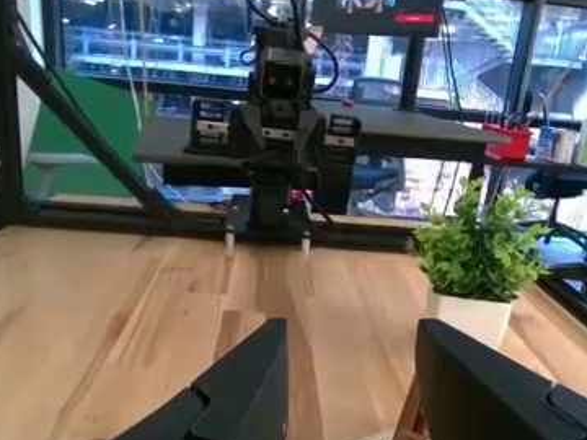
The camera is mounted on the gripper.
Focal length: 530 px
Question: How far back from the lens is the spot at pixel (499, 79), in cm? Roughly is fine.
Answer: About 333 cm

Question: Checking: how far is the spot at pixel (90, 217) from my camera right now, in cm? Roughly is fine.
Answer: About 76 cm

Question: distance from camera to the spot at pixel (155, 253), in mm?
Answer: About 701 mm

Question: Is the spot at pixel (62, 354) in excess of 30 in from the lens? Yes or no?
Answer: No

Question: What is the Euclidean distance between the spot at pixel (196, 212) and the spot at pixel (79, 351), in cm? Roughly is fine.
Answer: About 37 cm

